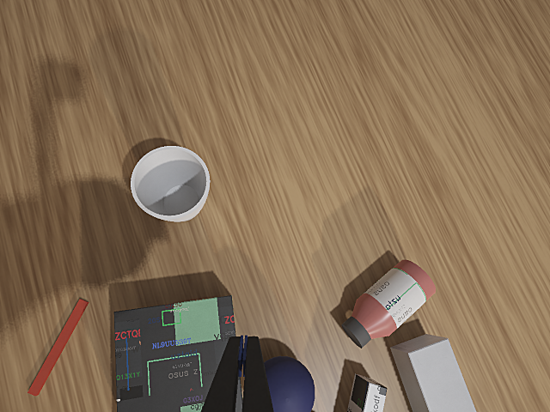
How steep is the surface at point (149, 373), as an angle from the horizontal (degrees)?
0 degrees
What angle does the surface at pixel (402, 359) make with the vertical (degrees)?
0 degrees
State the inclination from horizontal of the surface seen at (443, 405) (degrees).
0 degrees
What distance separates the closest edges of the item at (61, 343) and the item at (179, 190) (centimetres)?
11.5 centimetres
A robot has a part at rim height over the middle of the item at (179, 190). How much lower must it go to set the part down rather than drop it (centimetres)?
7.4 centimetres
